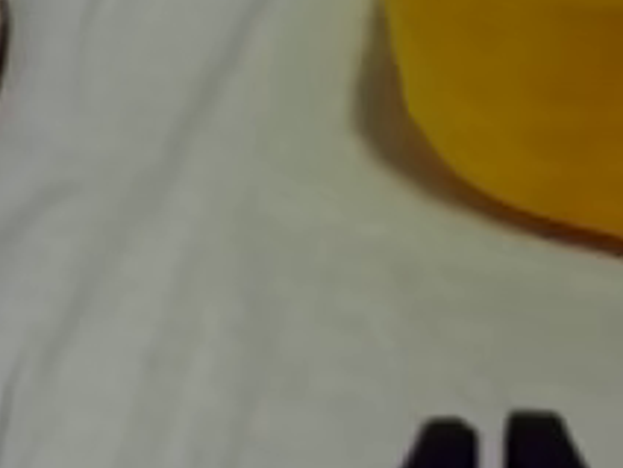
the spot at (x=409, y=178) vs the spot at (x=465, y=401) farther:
The spot at (x=409, y=178).
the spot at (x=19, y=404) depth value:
29.8 centimetres.
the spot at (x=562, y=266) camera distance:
33.4 centimetres.
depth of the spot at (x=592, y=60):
27.7 centimetres.
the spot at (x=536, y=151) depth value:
31.4 centimetres.
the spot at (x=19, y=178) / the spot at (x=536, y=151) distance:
15.9 centimetres.
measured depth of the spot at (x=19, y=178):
35.1 centimetres.
